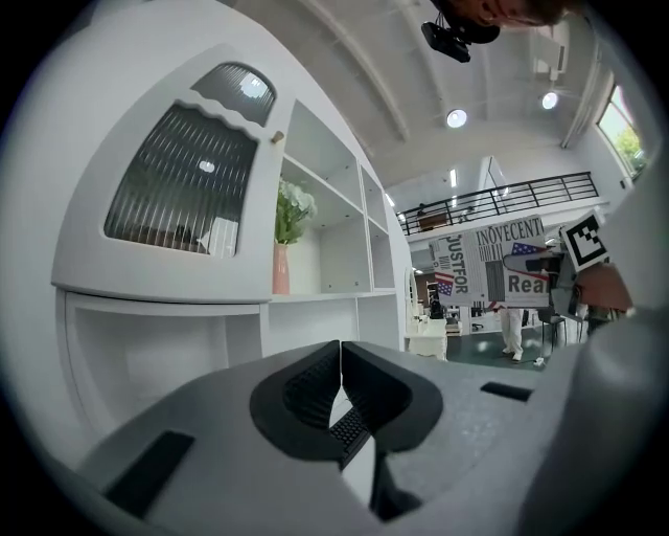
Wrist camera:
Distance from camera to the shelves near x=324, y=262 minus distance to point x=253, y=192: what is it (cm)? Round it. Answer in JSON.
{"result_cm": 46}
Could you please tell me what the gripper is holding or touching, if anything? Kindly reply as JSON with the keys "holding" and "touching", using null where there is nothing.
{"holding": null, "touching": null}
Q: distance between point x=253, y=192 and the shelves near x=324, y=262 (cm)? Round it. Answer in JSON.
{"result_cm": 48}
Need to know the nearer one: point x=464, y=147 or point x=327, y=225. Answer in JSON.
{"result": "point x=327, y=225"}
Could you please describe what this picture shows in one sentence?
A wide-angle view from a gripper shows a white cabinet with ribbed glass panels and open shelves, a pink vase of pale flowers, and a bright room with a black-railed balcony and newspaper-style print in the background.
